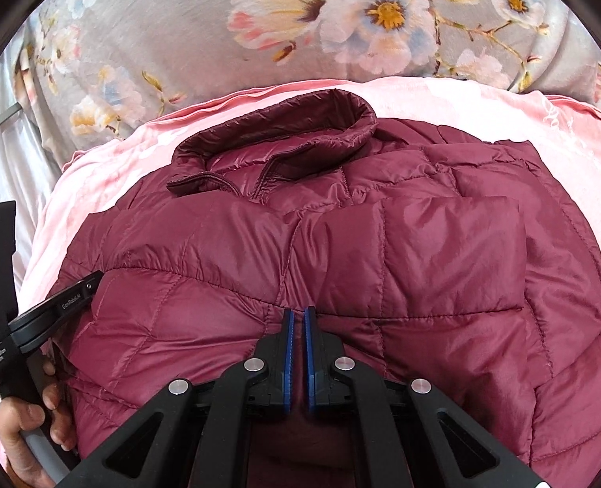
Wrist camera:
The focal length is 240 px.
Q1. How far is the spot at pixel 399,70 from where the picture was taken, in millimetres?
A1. ~356mm

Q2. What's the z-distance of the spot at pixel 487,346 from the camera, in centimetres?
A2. ~6.9cm

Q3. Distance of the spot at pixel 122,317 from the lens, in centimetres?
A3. ~11.9cm

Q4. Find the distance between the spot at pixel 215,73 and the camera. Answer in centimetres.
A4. ~37.2cm

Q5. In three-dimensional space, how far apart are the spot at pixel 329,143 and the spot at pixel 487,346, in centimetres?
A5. ~15.6cm

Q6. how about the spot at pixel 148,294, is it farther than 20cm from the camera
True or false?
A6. false

